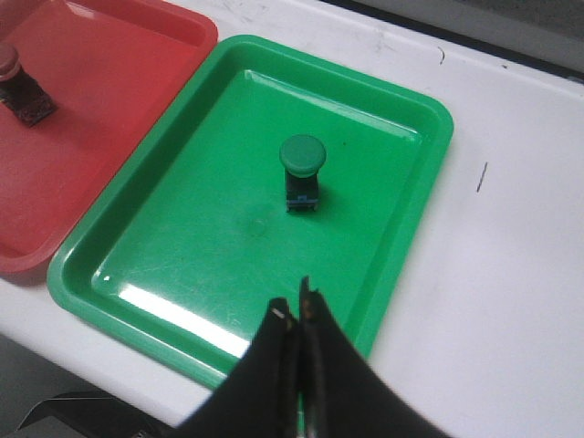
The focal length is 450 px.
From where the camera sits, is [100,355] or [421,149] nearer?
[100,355]

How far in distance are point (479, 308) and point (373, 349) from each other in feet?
0.325

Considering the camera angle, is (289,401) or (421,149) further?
(421,149)

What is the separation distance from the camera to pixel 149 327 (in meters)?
0.361

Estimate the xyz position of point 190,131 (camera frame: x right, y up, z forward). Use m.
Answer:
(-0.100, 0.078, 0.456)

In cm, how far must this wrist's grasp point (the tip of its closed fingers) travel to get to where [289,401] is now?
4.1

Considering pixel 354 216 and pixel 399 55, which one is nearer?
pixel 354 216

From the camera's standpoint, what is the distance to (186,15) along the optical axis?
1.640 ft

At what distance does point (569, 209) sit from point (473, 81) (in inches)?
6.73

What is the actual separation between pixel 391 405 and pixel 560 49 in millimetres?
544

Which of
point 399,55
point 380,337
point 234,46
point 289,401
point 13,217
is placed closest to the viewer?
point 289,401

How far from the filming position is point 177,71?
49.7 cm

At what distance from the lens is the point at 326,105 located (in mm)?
482

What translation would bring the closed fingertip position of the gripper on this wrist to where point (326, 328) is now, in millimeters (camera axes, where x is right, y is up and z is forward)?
(5, 7, -23)

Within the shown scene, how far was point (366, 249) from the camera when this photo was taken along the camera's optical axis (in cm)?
40.6

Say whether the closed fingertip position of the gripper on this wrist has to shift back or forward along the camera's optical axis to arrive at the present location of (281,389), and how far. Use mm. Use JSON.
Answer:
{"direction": "back", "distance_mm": 43}

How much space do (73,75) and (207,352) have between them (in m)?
0.337

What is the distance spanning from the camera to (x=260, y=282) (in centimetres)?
39.0

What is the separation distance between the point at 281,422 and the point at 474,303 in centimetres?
36.2

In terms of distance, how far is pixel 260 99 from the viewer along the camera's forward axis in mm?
483

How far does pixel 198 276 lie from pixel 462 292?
0.749 ft

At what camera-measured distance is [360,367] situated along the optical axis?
0.080 m

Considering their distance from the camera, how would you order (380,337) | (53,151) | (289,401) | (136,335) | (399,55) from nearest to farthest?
(289,401), (136,335), (380,337), (53,151), (399,55)

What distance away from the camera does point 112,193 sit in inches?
15.53

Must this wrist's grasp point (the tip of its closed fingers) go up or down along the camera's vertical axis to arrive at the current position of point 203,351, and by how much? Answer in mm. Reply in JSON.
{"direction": "down", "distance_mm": 82}

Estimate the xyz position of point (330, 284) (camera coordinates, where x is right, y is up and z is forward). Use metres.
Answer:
(0.036, -0.066, 0.391)

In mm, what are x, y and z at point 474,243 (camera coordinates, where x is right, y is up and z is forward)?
(168, -32, 411)
